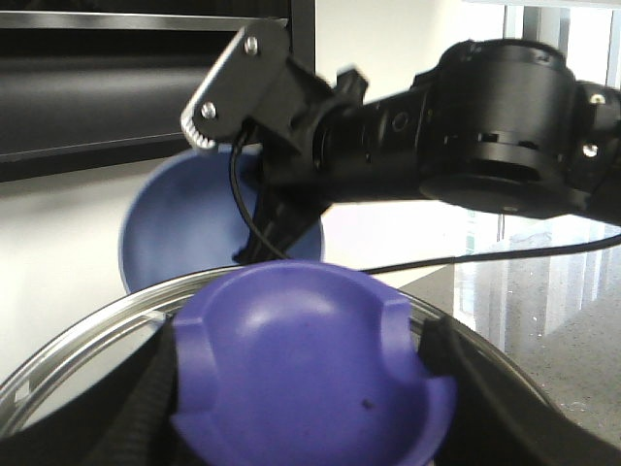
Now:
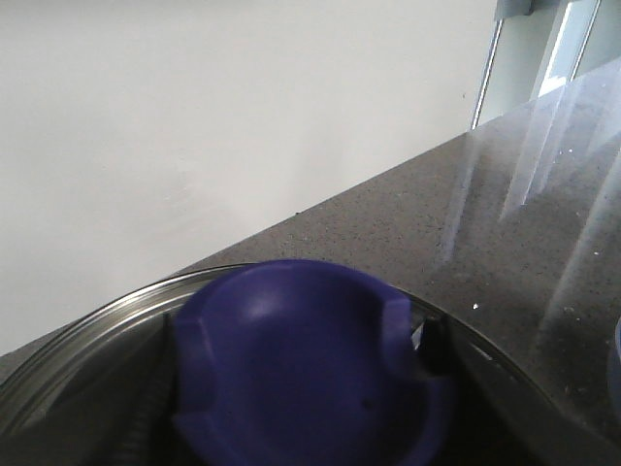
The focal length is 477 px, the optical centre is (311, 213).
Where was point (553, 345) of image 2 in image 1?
hidden
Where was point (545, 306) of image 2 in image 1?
hidden
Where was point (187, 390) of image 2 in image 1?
moved
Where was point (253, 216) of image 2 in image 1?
hidden
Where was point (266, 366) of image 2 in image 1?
moved
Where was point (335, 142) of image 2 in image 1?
hidden
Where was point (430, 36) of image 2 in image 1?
hidden
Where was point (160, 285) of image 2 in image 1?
moved
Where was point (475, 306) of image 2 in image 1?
hidden
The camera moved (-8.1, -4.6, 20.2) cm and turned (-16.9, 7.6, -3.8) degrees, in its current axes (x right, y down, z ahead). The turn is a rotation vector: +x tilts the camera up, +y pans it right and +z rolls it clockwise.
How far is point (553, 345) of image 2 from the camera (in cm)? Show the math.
Match in image 1: hidden, so can't triangulate
Depth by eye ≈ 40.2 cm
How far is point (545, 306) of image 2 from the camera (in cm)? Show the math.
Match in image 1: hidden, so can't triangulate
Depth by eye ≈ 43.9 cm
